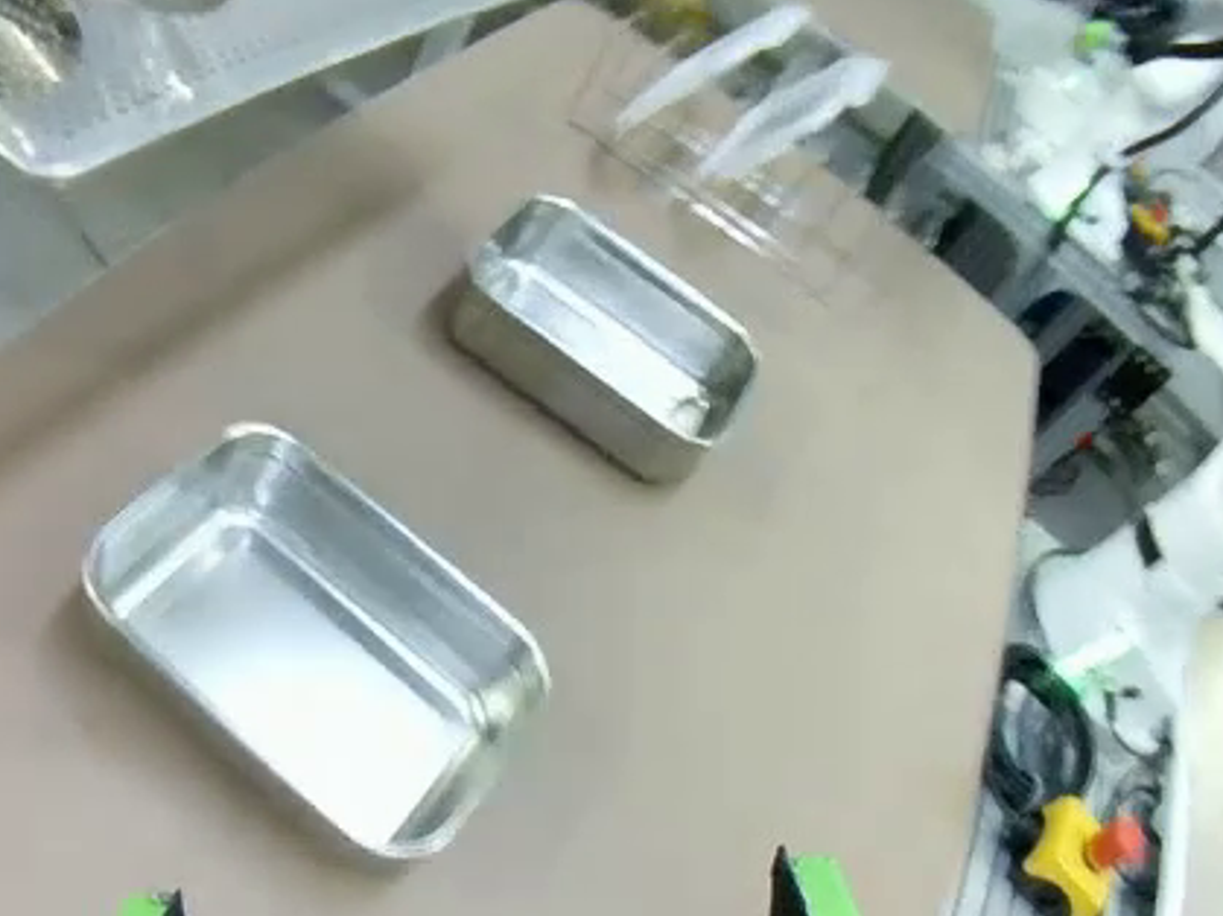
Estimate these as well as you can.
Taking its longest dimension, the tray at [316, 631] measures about 20cm.
